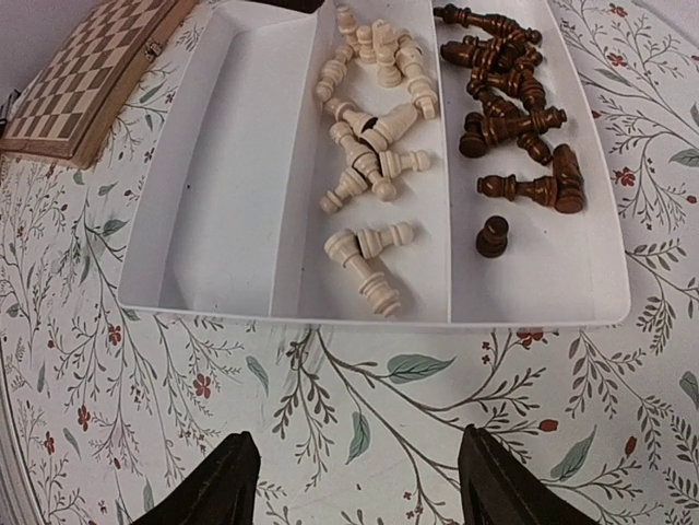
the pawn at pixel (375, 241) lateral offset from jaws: 0.012 m right.
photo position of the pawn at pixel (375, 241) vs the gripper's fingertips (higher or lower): Higher.
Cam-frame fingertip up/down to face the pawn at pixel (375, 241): Up.
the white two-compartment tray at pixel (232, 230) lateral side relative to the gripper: Left.
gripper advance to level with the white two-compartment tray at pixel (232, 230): 0.149 m.
